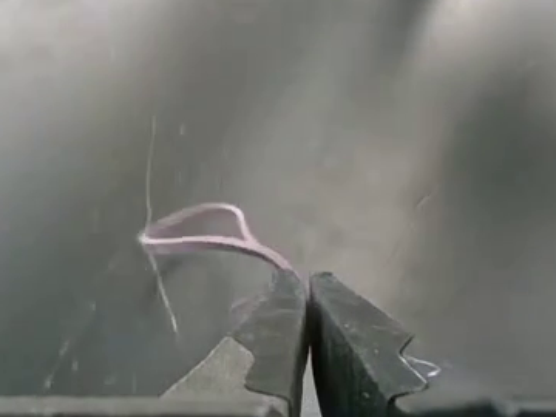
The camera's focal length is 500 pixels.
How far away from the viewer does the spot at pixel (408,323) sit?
Around 177 mm
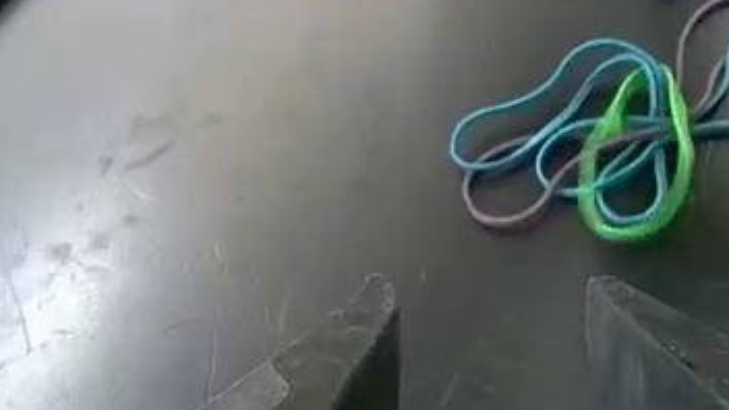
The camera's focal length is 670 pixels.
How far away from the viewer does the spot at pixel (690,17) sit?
Around 268 mm
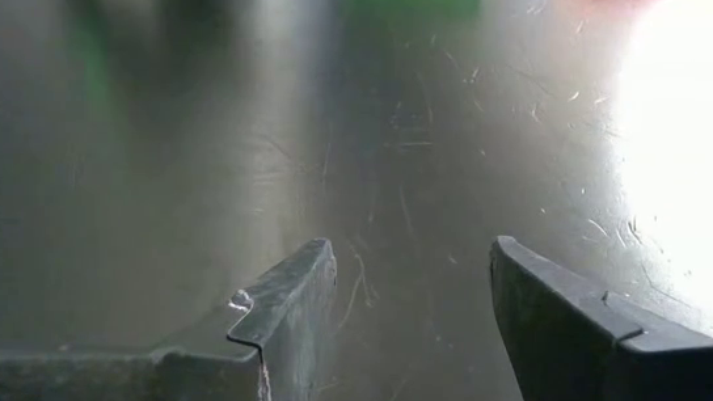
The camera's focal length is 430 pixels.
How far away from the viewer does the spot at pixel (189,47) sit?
Around 289 mm
